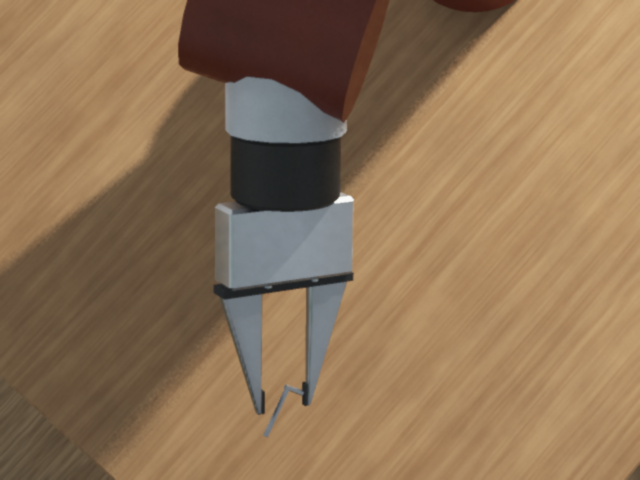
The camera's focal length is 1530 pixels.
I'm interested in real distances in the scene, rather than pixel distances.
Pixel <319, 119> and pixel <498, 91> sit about 0.44 metres from each other.
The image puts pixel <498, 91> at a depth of 1.34 metres.
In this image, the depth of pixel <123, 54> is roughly 1.35 metres.
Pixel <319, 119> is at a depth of 0.94 metres.
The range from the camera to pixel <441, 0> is 1.34 metres.
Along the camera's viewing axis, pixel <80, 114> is 1.34 metres out.
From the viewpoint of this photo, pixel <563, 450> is 1.26 metres away.
